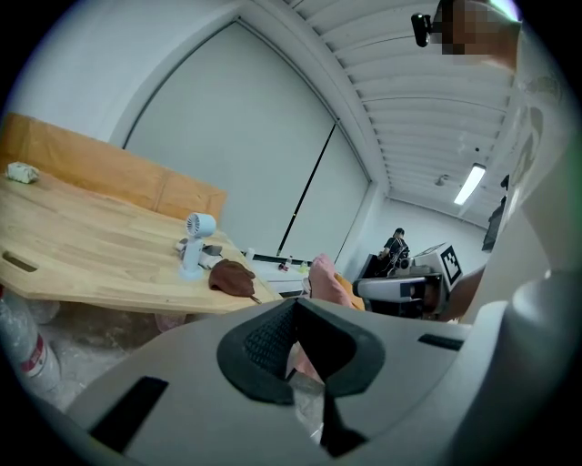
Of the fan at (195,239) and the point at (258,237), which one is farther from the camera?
The point at (258,237).
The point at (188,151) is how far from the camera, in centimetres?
80.1 centimeters.
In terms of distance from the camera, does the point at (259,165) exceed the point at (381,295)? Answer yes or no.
Yes.
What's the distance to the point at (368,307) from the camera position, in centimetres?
19.3 centimeters.
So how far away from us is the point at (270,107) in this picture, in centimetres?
105.0 centimeters.
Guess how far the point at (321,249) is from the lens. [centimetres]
231.3 centimeters.
